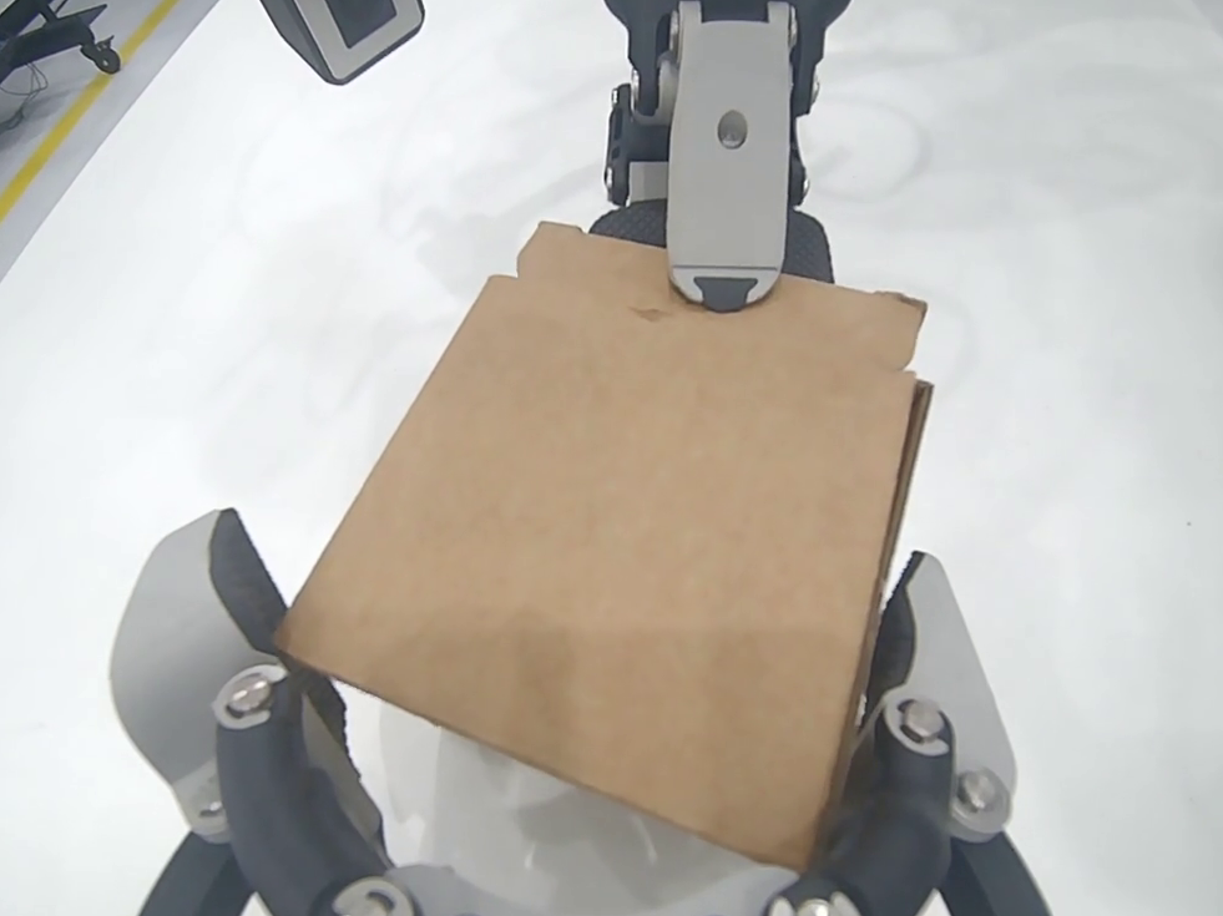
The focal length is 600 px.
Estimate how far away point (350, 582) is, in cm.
9.3
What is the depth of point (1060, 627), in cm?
15.5
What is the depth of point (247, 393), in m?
0.22
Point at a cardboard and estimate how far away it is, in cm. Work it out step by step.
Position in the image: (616, 547)
Edge pixels: (414, 405), (878, 598)
Size in the image = √((878 - 414)² + (598 - 405)²) = 503 px
Real size ≈ 8.4 cm
Depth = focal length × real size / size in the image = 600 × 8.4 / 503 = 10.0 cm
